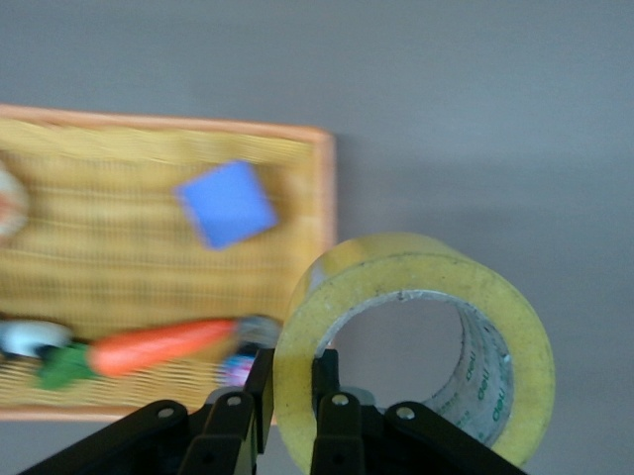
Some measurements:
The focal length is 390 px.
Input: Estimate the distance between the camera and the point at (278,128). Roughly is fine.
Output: As far as I can tell, the point at (278,128) is 32 cm from the camera.
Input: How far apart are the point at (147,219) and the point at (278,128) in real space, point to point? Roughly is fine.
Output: The point at (147,219) and the point at (278,128) are 17 cm apart.
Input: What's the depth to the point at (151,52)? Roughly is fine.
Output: In this image, the depth of the point at (151,52) is roughly 36 cm.
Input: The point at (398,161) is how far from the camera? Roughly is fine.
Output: The distance between the lens and the point at (398,161) is 39 cm.
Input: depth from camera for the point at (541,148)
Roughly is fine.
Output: The point at (541,148) lies at roughly 40 cm from the camera.
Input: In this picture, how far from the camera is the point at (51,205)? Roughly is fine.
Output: The picture puts the point at (51,205) at a depth of 38 cm.
